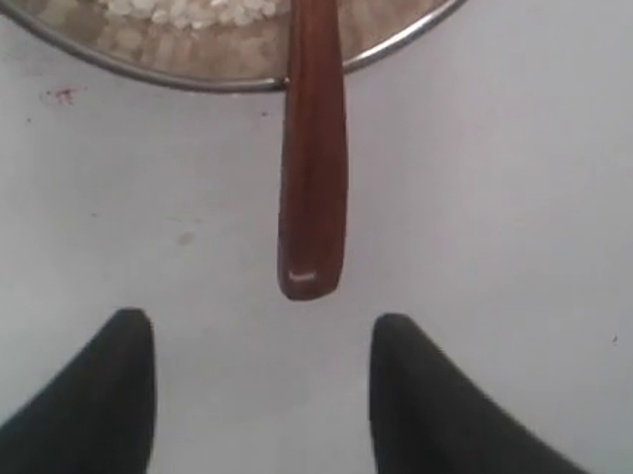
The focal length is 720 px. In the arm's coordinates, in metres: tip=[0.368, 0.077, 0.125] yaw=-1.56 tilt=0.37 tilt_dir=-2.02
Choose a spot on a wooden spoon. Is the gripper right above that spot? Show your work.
Wooden spoon: pixel (314, 192)
Spot straight below the gripper: (133, 122)
Offset right in the picture ≈ 0.026 m
Offset up in the picture ≈ 0.013 m, after correcting for the viewing angle (in raw pixels, the point is below the landing spot)
Picture right, in the arm's axes = (cos(yaw), sin(yaw)) = (cos(-1.56), sin(-1.56)) = (0.011, -1.000)
Picture up, in the arm's axes = (-sin(yaw), cos(yaw)) = (1.000, 0.011)
Move = offset right * picture right + offset up * picture up = 0.026 * (0.011, -1.000) + 0.013 * (1.000, 0.011) = (0.013, -0.026) m
Target = tip + move = (0.368, 0.077) + (0.013, -0.026) = (0.381, 0.051) m
Distance to move = sqrt(0.013^2 + (-0.026)^2) = 0.029 m
Lined up (within 0.02 m)? 0.029 >= 0.02, so no
